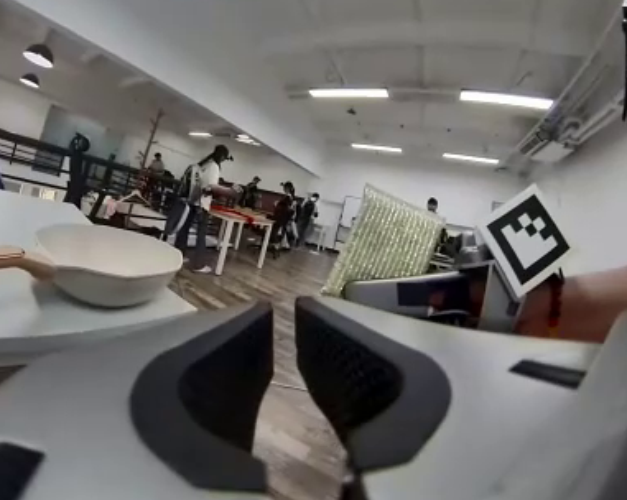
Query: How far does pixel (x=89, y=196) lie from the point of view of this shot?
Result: 1.7 meters.
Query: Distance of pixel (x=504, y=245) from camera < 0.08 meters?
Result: No.
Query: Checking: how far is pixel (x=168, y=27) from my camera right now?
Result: 1.9 meters.
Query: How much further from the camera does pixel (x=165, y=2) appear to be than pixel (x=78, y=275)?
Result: 1.4 meters.
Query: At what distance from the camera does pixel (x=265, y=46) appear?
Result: 3.0 meters.
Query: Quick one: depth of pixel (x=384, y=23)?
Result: 2.3 meters.
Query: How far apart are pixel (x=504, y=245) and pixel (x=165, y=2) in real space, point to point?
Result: 3.7 meters.
